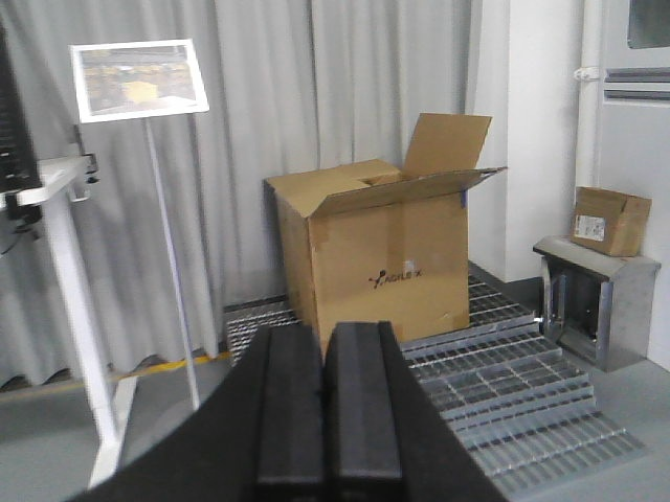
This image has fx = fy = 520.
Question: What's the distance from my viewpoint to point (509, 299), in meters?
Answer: about 1.789 m

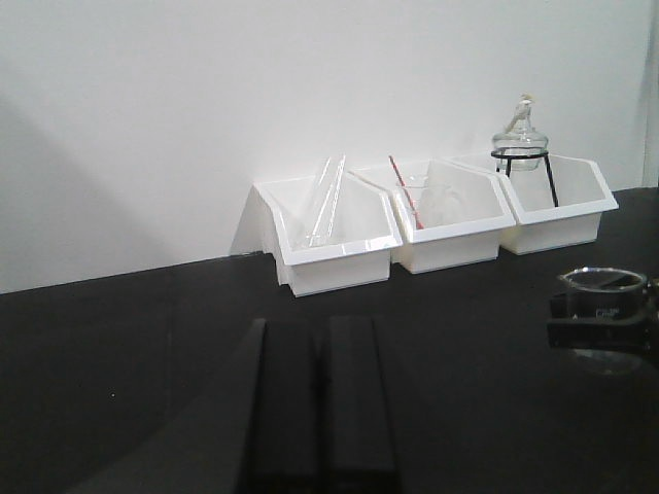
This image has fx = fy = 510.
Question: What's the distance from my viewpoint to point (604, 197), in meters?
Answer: about 0.713 m

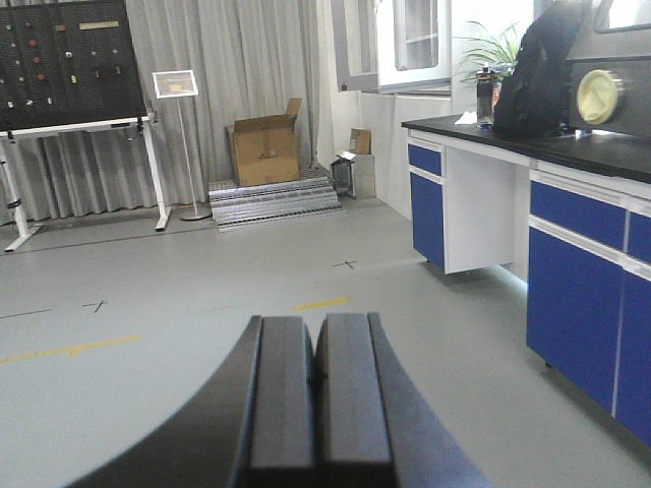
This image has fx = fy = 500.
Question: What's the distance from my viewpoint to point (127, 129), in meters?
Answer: about 3.870 m

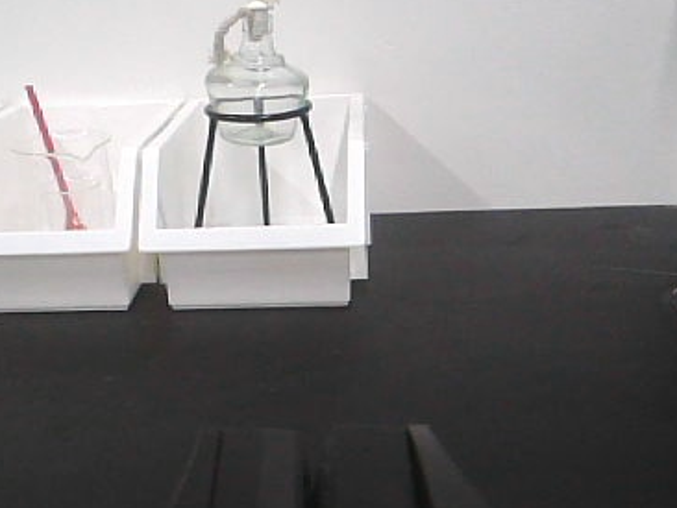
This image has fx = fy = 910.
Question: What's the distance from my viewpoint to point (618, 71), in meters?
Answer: about 0.796 m

